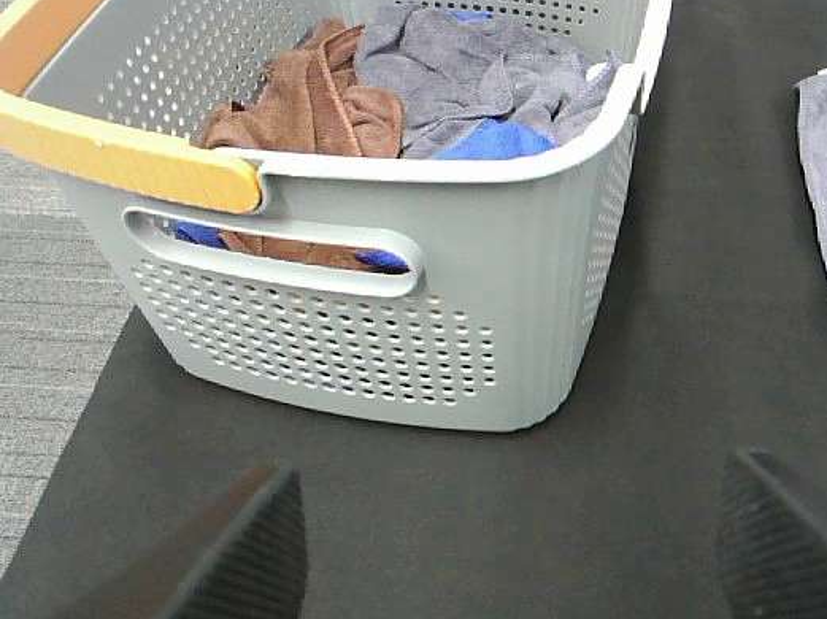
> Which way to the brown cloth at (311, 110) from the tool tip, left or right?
left
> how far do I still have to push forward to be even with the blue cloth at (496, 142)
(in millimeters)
379
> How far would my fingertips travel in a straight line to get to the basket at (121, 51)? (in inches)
14.8
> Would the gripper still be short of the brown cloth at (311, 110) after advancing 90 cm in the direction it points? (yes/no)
no
